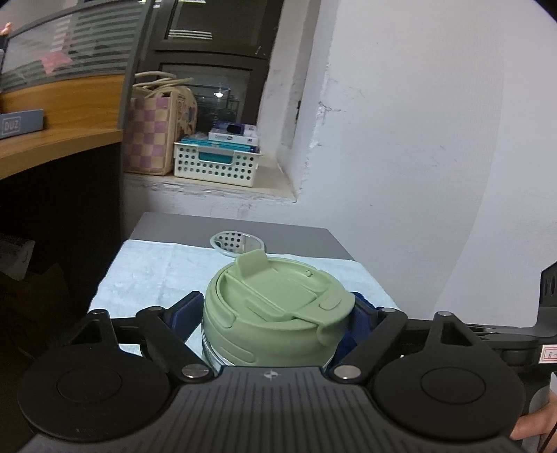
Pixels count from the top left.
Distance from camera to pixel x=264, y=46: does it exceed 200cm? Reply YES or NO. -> NO
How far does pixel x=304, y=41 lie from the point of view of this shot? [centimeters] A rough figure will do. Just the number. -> 107
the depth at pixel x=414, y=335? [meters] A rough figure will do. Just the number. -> 0.09
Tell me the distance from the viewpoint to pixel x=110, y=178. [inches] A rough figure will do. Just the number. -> 20
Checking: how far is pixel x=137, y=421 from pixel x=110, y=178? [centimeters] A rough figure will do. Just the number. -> 59
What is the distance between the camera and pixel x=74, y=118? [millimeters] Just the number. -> 436
